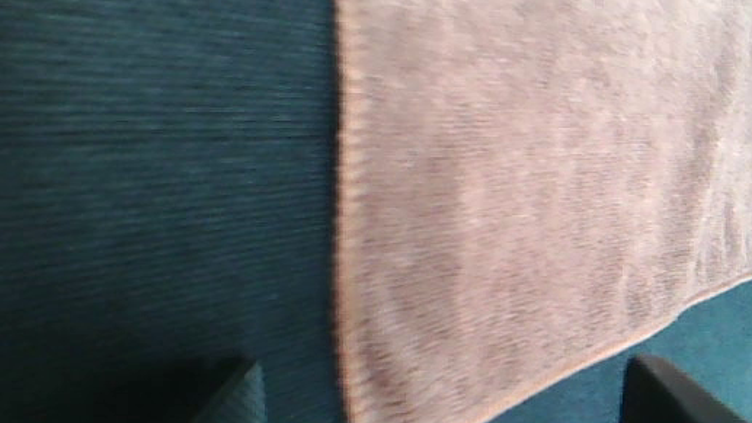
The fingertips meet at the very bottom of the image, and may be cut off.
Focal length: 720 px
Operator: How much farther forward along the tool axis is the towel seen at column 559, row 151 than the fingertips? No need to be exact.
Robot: around 8 cm
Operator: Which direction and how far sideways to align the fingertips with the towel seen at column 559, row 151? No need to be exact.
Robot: 3 cm right
